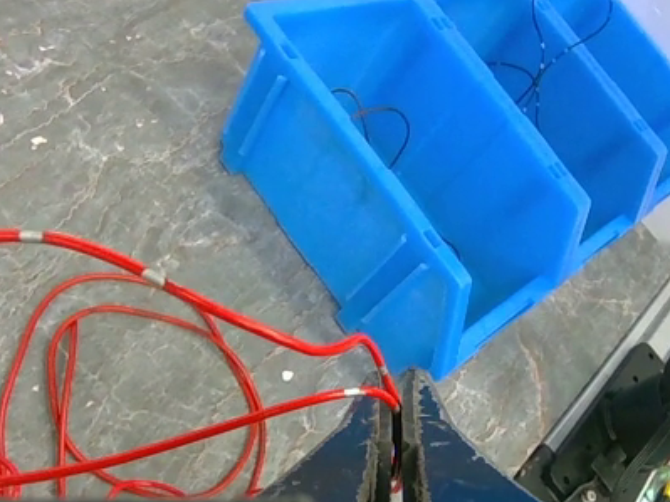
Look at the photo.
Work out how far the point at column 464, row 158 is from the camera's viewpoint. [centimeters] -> around 48.7cm
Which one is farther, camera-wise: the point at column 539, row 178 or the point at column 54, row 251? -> the point at column 539, row 178
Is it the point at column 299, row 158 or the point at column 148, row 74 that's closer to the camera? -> the point at column 299, row 158
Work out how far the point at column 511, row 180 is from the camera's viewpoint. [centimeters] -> around 46.5cm
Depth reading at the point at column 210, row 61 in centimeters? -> around 51.6cm
